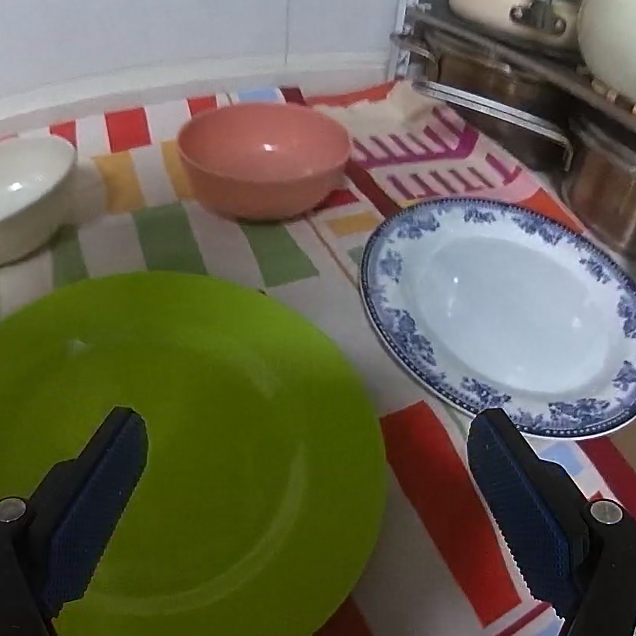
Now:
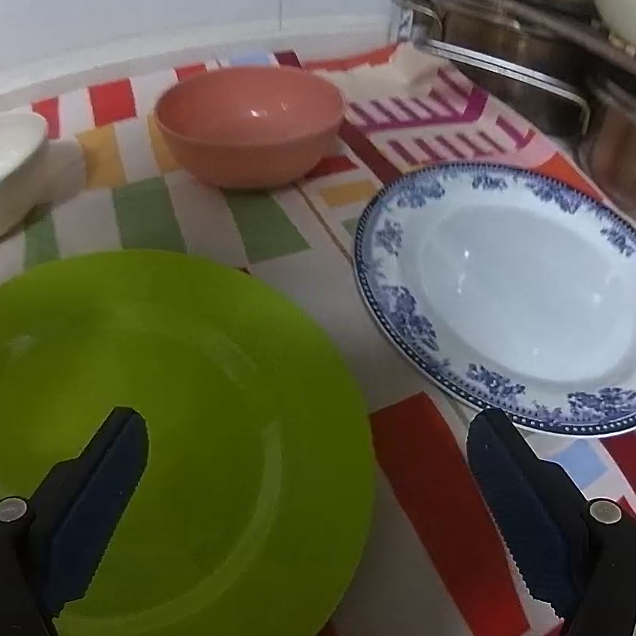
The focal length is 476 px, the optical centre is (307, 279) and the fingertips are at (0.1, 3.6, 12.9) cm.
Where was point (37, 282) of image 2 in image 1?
[72, 298]
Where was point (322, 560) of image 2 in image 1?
[344, 540]
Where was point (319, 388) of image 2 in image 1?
[335, 395]
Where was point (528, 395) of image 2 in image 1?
[514, 404]
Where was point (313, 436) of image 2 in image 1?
[332, 436]
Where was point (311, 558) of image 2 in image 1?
[334, 539]
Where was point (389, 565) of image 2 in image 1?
[399, 547]
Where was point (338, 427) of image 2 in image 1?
[352, 431]
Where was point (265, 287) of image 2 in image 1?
[281, 307]
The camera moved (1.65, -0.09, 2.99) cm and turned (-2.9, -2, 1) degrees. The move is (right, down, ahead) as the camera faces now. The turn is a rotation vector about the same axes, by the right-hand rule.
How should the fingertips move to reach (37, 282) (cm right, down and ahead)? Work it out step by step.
Match in image 1: (72, 298)
Lens distortion: too large to triangulate
Depth ≈ 21.3 cm
Right of the camera ≈ -13.6 cm
Down from the camera ≈ 0.1 cm
Offset = (right, down, depth) - fingertips = (-13.6, 0.1, 21.3) - (0.1, 3.6, 12.9) = (-13.7, -3.5, 8.4) cm
Between the fingers? no
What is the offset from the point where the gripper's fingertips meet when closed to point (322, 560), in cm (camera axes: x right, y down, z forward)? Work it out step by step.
Match in image 1: (344, 540)
Lens distortion: too large to triangulate
Depth ≈ 13.5 cm
Right of the camera ≈ 0.5 cm
Down from the camera ≈ 9.1 cm
Offset = (right, down, depth) - fingertips = (0.5, 9.1, 13.5) - (0.1, 3.6, 12.9) = (0.4, 5.5, 0.6) cm
Between the fingers? no
